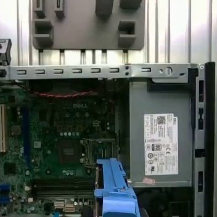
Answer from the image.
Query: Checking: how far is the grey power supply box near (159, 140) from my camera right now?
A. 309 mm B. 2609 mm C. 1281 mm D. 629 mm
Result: A
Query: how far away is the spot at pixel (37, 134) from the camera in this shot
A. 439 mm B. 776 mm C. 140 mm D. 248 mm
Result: A
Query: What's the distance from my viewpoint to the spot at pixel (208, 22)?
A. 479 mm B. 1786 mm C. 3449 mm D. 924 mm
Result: A
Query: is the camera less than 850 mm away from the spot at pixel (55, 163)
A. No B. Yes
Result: B
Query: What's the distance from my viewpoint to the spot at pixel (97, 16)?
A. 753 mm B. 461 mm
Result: B
